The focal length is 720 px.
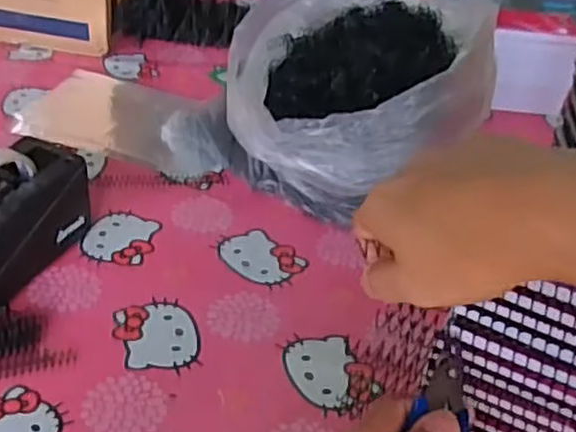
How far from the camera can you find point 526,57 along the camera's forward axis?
3.377 feet

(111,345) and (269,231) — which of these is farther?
(269,231)

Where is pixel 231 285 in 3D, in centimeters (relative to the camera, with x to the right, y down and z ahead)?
(-5.6, 6.9, 70.8)

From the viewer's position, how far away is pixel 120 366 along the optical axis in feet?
1.997

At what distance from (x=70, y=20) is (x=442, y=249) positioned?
90.2 centimetres

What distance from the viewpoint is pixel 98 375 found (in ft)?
1.965

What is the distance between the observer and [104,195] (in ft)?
2.634

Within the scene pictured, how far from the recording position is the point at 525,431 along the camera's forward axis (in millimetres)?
374

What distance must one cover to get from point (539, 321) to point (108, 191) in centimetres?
58.1

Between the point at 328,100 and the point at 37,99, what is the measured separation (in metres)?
0.430

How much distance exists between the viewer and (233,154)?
2.763ft

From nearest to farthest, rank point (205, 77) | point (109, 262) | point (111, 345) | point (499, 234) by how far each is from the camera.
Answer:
point (499, 234)
point (111, 345)
point (109, 262)
point (205, 77)

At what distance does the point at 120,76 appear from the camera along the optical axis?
104.6 cm

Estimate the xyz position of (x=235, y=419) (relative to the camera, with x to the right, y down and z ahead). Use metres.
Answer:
(-0.043, 0.165, 0.579)

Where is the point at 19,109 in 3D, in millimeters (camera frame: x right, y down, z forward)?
(-357, -142, 946)

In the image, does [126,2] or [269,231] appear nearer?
[269,231]

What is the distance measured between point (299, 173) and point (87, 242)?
0.774 feet

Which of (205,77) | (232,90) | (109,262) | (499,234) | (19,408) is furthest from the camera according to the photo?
(205,77)

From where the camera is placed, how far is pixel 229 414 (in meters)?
0.583

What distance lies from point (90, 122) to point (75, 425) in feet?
1.950

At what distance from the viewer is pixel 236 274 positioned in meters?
0.721

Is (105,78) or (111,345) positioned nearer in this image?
(111,345)

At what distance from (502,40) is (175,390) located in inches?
27.68
